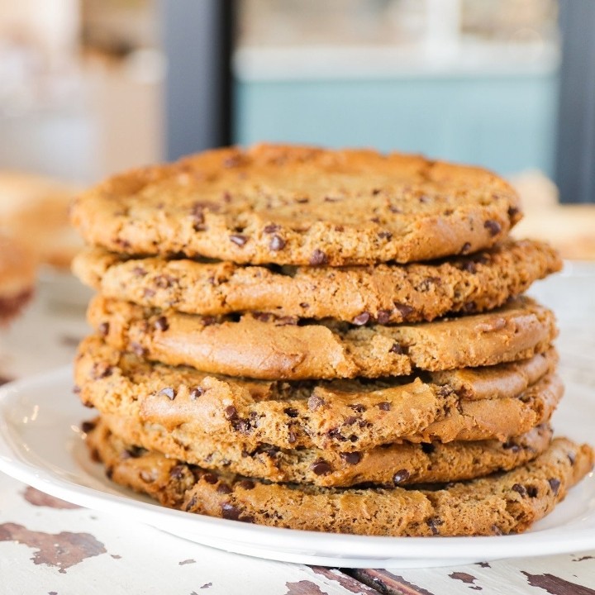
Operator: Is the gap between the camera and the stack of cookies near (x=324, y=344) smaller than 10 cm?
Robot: no
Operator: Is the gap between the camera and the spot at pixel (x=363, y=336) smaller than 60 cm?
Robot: yes
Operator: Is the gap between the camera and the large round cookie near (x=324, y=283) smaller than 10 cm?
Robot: no
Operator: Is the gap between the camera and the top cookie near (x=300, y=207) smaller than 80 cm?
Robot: yes
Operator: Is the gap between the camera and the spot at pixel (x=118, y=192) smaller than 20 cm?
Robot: no
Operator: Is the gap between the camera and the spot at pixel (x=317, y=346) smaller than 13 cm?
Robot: no
